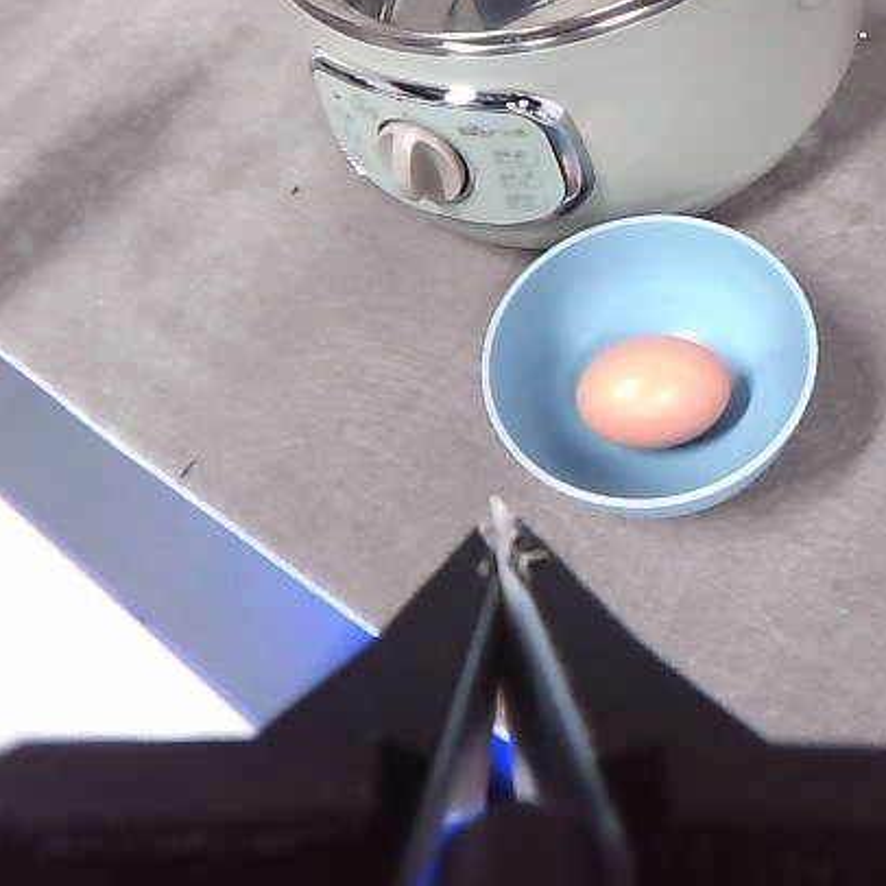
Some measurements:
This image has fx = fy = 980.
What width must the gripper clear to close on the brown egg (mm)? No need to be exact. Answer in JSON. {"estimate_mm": 58}
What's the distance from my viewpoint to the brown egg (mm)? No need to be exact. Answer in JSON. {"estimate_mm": 365}
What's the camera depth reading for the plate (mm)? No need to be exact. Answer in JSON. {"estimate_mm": 382}
